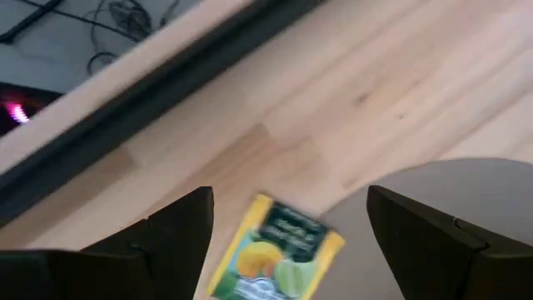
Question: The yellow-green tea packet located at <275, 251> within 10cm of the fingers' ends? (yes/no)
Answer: yes

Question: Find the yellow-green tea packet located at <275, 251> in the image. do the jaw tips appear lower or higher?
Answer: higher

